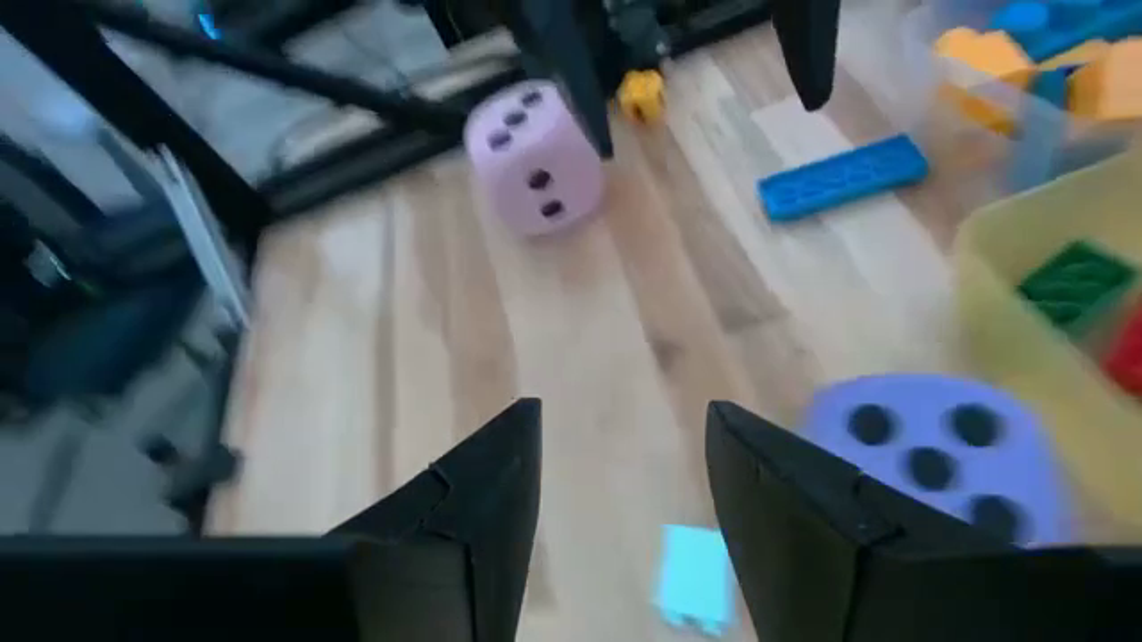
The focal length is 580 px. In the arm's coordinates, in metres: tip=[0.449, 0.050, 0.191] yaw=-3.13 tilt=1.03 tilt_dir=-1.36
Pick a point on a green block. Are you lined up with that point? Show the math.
Green block: pixel (1076, 286)
Going straight down, the gripper lands at: (738, 616)
Offset right in the picture ≈ 0.182 m
Offset up in the picture ≈ 0.129 m
Picture right, in the arm's axes = (cos(yaw), sin(yaw)) = (cos(-3.13), sin(-3.13)) = (-1.000, -0.012)
Picture up, in the arm's axes = (-sin(yaw), cos(yaw)) = (0.012, -1.000)
Move = offset right * picture right + offset up * picture up = 0.182 * (-1.000, -0.012) + 0.129 * (0.012, -1.000) = (-0.180, -0.131) m
New position = tip + move = (0.449, 0.050) + (-0.180, -0.131) = (0.269, -0.081) m
Distance to move = sqrt((-0.180)^2 + (-0.131)^2) = 0.223 m
Lined up (within 0.02 m)? 0.223 >= 0.02, so no
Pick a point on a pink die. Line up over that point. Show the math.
Pink die: pixel (537, 163)
Going straight down, the gripper lands at: (738, 616)
Offset right in the picture ≈ -0.080 m
Offset up in the picture ≈ 0.266 m
Picture right, in the arm's axes = (cos(yaw), sin(yaw)) = (cos(-3.13), sin(-3.13)) = (-1.000, -0.012)
Picture up, in the arm's axes = (-sin(yaw), cos(yaw)) = (0.012, -1.000)
Move = offset right * picture right + offset up * picture up = -0.080 * (-1.000, -0.012) + 0.266 * (0.012, -1.000) = (0.083, -0.265) m
New position = tip + move = (0.449, 0.050) + (0.083, -0.265) = (0.532, -0.215) m
Distance to move = sqrt(0.083^2 + (-0.265)^2) = 0.278 m
Already lined up (within 0.02 m)? 0.278 >= 0.02, so no
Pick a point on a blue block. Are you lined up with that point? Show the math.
Blue block: pixel (882, 166)
Going straight down, the gripper lands at: (738, 616)
Offset right in the picture ≈ 0.131 m
Offset up in the picture ≈ 0.246 m
Picture right, in the arm's axes = (cos(yaw), sin(yaw)) = (cos(-3.13), sin(-3.13)) = (-1.000, -0.012)
Picture up, in the arm's axes = (-sin(yaw), cos(yaw)) = (0.012, -1.000)
Move = offset right * picture right + offset up * picture up = 0.131 * (-1.000, -0.012) + 0.246 * (0.012, -1.000) = (-0.128, -0.248) m
New position = tip + move = (0.449, 0.050) + (-0.128, -0.248) = (0.321, -0.198) m
Distance to move = sqrt((-0.128)^2 + (-0.248)^2) = 0.279 m
Lined up (within 0.02 m)? 0.279 >= 0.02, so no
